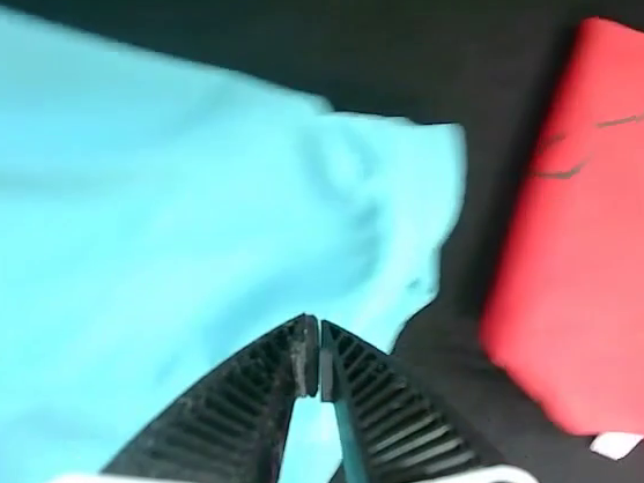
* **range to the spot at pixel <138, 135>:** 7.9 inches
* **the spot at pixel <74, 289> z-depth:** 8.2 inches
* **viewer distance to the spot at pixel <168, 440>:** 3.5 inches
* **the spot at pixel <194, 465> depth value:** 3.3 inches
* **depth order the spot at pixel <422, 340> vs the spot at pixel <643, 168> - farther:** the spot at pixel <422, 340>
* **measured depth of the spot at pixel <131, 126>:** 7.9 inches
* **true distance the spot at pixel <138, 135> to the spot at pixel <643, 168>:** 7.2 inches
